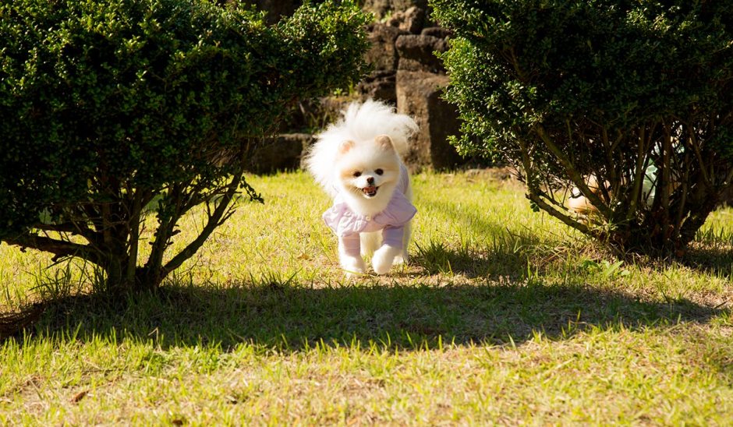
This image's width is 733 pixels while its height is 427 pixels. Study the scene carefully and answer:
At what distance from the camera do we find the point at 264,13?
404 cm

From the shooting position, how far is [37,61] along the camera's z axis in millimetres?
3383

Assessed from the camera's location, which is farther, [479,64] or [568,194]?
[568,194]

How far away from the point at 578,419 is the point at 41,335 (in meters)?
2.69

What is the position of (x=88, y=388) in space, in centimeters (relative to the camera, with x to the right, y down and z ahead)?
(-126, 80, 325)

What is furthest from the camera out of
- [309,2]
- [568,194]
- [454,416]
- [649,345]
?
[568,194]

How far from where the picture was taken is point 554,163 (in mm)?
4695

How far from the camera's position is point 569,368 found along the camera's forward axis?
321cm

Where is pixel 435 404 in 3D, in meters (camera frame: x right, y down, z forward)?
(0.28, 0.78, 2.91)

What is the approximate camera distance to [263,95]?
3873mm

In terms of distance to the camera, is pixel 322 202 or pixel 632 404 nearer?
pixel 632 404

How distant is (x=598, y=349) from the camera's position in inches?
133

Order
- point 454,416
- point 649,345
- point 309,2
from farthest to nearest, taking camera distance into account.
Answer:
point 309,2 → point 649,345 → point 454,416

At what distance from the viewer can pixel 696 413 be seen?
2.76m

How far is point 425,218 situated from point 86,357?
3305mm

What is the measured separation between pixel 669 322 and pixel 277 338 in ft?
6.57

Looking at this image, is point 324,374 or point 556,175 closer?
point 324,374

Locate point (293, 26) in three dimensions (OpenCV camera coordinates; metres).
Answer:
(-0.41, -1.05, 4.03)

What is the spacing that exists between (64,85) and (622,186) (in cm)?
336

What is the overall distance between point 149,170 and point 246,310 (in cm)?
98

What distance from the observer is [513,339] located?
3562 millimetres

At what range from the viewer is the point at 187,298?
4207 millimetres

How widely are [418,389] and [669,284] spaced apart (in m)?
2.02
